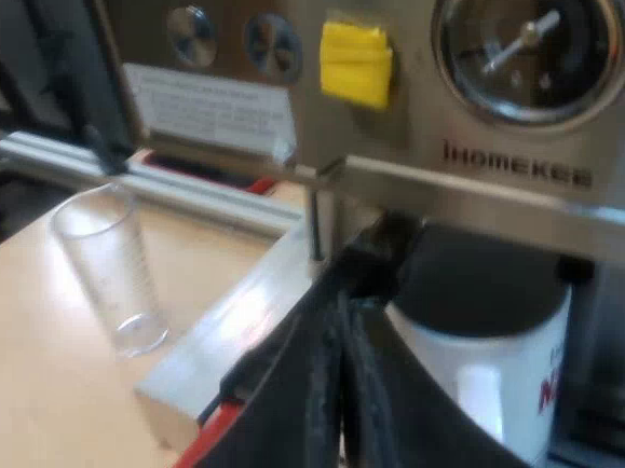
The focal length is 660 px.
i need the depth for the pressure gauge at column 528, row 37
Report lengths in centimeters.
Around 15 cm.
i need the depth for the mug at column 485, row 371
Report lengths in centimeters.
Around 25 cm.
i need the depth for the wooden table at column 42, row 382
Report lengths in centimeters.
Around 47 cm.
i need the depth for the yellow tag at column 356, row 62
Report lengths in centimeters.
Around 17 cm.
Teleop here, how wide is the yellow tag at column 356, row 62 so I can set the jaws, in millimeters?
Around 21 mm.
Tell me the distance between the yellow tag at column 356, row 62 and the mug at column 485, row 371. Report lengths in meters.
Around 0.14 m.
